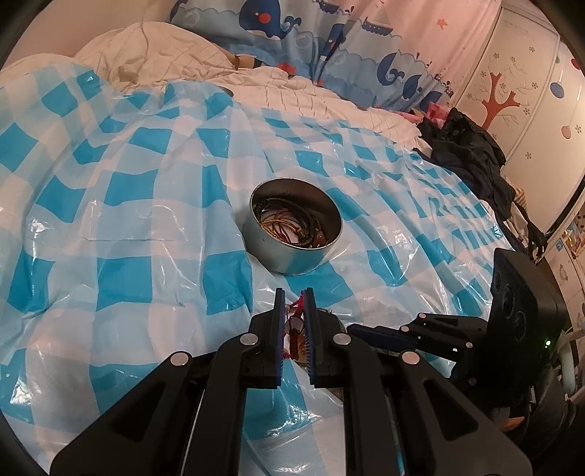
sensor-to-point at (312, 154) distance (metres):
0.385
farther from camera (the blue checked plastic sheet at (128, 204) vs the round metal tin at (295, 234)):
round metal tin
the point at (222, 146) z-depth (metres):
0.294
